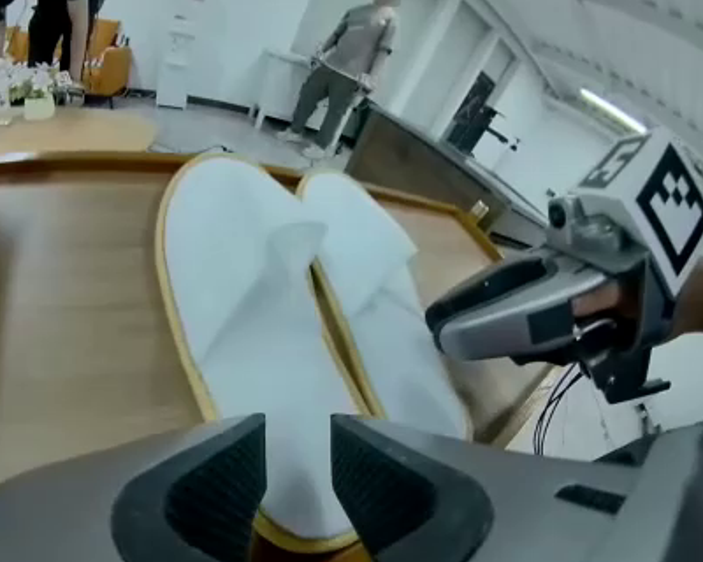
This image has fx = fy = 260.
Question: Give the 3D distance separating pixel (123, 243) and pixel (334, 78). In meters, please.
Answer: 2.377 m

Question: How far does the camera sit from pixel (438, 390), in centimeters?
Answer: 18.3 cm

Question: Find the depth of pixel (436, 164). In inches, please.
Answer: 21.0 in

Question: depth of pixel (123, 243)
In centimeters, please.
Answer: 12.8 cm

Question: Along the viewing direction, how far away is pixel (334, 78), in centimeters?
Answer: 187.4 cm

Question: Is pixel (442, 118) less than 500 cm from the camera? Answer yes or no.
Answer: Yes

